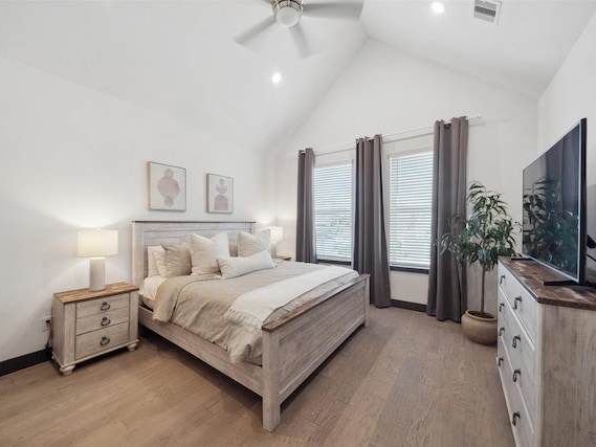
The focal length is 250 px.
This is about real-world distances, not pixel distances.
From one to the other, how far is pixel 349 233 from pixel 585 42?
10.1ft

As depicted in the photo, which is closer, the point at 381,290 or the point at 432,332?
the point at 432,332

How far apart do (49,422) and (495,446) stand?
276 centimetres

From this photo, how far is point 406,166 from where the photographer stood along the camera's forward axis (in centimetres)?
382

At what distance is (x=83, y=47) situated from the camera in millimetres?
2193

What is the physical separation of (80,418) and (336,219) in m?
3.81

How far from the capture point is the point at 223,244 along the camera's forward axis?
316cm

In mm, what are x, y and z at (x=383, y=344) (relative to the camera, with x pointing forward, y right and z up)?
(2703, 891, -1276)

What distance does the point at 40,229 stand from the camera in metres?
2.19

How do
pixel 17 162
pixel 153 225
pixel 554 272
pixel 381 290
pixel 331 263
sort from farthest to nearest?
1. pixel 331 263
2. pixel 381 290
3. pixel 153 225
4. pixel 17 162
5. pixel 554 272

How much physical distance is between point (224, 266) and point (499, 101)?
150 inches

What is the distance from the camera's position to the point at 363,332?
3.00 meters

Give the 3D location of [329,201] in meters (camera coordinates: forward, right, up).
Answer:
(4.53, 0.54, 0.40)

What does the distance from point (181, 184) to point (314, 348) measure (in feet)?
8.80

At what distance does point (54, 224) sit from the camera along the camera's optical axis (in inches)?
89.8

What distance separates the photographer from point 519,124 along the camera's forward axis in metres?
3.14

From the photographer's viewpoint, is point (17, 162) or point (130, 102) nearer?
point (17, 162)

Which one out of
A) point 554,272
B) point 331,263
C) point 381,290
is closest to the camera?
point 554,272

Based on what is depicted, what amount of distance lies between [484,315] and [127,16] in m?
4.60

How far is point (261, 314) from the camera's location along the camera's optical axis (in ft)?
5.67

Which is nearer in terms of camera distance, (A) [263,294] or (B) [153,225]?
(A) [263,294]

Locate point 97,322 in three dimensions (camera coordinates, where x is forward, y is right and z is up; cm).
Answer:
(223, -185, -91)

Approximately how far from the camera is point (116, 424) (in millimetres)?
1567
